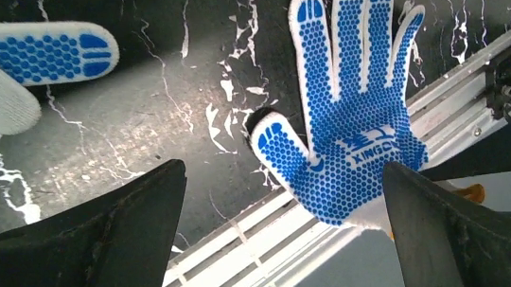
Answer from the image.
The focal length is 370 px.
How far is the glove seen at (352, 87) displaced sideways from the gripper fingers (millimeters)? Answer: right by 50 millimetres
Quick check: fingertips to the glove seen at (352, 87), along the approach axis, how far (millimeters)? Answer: 116 millimetres
